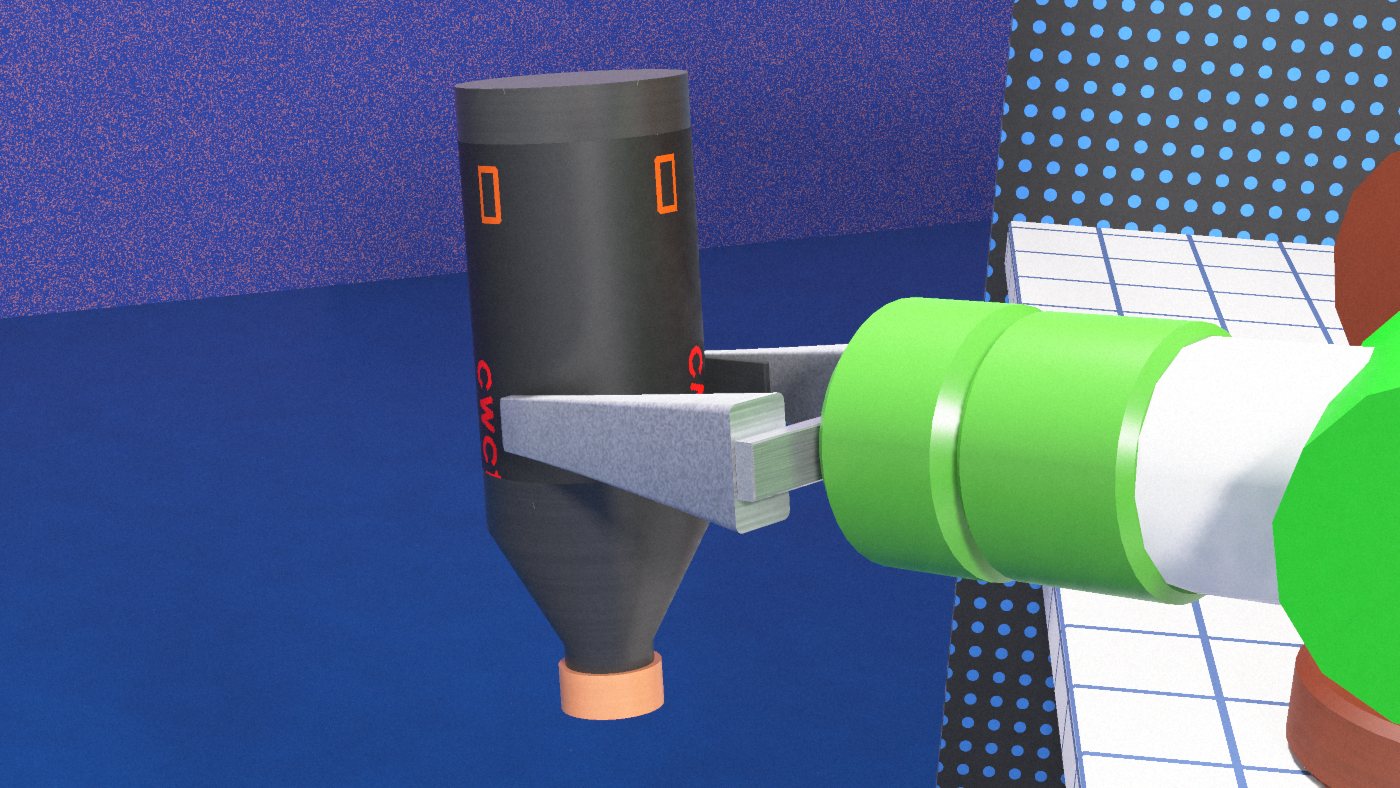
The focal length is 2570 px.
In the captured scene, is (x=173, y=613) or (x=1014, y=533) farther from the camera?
(x=173, y=613)

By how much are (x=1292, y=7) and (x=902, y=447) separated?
103.0 centimetres

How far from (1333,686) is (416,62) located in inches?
114.57

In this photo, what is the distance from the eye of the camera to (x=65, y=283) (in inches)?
138.23

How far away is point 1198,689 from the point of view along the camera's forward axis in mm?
969

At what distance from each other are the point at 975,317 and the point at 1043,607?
1101 millimetres

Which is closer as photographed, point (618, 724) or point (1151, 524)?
point (1151, 524)

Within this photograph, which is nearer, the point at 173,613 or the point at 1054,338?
the point at 1054,338

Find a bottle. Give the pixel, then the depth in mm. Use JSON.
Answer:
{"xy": [584, 325], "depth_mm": 695}

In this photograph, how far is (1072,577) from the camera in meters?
0.604

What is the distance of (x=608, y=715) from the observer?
733mm

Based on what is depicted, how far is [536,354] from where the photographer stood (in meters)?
0.699

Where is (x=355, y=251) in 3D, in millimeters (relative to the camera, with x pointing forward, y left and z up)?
(3720, 499, 206)

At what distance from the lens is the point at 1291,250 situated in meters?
1.593

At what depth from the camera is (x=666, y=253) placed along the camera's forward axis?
0.702 metres

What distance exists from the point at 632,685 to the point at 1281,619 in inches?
15.61

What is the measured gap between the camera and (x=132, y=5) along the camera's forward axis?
3439 millimetres

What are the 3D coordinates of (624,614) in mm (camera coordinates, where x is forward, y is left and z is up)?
(723, 21, -62)
